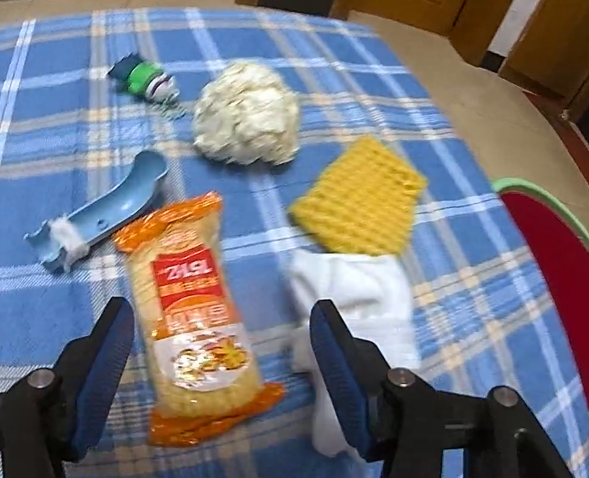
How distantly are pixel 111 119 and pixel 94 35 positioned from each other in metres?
0.115

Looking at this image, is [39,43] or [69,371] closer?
[69,371]

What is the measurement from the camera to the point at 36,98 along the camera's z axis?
0.187 metres

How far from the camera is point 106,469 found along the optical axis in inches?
4.25

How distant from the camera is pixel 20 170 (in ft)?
0.520

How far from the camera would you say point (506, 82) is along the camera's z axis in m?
1.900

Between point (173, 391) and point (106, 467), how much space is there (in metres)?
0.045

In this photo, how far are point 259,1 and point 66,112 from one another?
161.1cm

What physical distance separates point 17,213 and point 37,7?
5.601 feet

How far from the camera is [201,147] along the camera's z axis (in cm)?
18.5

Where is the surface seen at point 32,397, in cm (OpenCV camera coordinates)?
(-5.3, 3.5, 5.9)

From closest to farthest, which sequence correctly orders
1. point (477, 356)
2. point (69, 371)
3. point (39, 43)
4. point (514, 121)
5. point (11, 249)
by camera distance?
1. point (69, 371)
2. point (11, 249)
3. point (477, 356)
4. point (39, 43)
5. point (514, 121)

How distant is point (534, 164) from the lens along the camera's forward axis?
1.452m

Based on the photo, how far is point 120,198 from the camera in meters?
0.158

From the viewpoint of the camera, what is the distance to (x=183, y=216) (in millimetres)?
157

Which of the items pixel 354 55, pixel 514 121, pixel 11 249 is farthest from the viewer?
pixel 514 121

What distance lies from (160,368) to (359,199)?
0.125m

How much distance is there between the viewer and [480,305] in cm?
19.7

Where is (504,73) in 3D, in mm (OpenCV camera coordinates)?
(1375, -977, 1906)

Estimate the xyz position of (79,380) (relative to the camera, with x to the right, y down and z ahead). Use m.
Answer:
(-0.046, 0.033, 0.069)

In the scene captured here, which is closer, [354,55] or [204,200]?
[204,200]

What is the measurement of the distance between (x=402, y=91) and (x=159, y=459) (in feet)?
1.030

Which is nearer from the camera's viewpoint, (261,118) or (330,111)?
(261,118)
